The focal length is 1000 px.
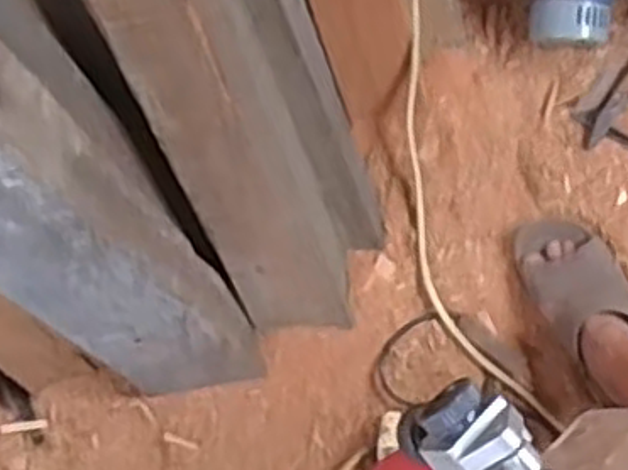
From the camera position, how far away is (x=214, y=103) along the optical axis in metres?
1.024

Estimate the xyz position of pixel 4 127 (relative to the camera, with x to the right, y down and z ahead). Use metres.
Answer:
(-0.236, -0.084, 0.854)

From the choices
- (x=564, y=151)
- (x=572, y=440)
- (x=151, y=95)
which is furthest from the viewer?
(x=564, y=151)

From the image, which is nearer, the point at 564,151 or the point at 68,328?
the point at 68,328

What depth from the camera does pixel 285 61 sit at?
1074 mm

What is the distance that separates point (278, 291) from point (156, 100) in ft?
0.971

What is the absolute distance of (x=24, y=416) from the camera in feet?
4.414

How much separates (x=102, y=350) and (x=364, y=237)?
328mm

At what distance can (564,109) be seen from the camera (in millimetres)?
1281

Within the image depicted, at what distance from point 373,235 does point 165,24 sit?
1.344 ft

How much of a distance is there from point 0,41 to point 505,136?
0.639m

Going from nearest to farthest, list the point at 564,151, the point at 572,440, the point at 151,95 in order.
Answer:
1. the point at 572,440
2. the point at 151,95
3. the point at 564,151

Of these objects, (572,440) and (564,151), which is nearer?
(572,440)

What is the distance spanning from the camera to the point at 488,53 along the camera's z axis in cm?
133.3

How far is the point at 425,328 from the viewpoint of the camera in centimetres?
125.1

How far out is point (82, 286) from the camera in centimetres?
106.1

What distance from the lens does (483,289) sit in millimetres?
1250

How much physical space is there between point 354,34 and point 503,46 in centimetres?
23.0

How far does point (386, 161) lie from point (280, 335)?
26.3 centimetres

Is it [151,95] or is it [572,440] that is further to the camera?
[151,95]

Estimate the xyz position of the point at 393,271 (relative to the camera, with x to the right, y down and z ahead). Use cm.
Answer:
(10.3, 4.6, 127.0)

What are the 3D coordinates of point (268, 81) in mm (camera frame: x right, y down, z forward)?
(-43, -159, 1075)

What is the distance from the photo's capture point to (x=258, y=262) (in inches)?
46.68
